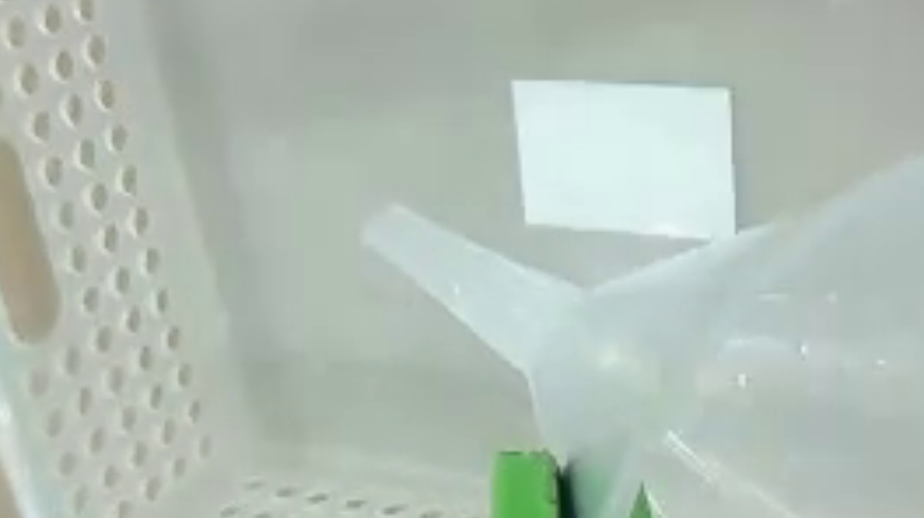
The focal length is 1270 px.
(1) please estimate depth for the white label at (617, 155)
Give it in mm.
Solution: About 283mm.
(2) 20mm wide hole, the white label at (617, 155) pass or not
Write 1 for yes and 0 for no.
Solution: 0
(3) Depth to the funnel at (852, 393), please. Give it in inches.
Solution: About 11.1in.
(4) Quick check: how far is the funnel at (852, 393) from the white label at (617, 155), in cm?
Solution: About 7.7cm.
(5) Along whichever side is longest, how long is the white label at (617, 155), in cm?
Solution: About 5.0cm.
